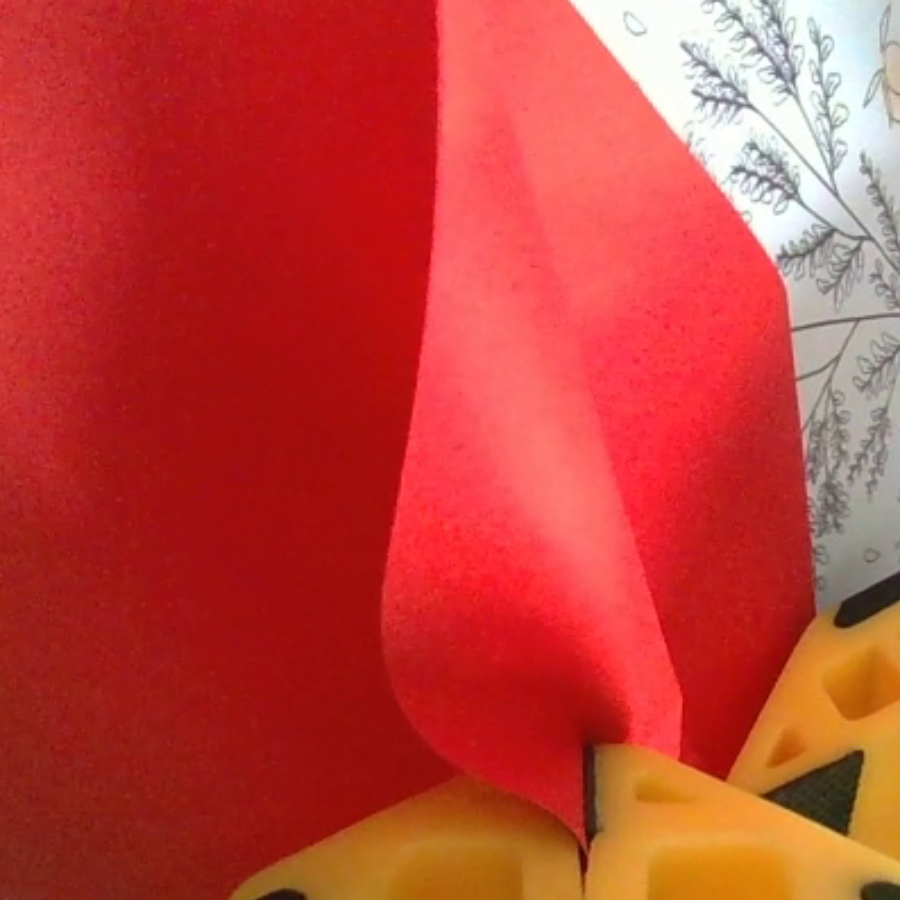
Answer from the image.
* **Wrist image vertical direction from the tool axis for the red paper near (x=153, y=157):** up
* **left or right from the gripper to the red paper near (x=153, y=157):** left
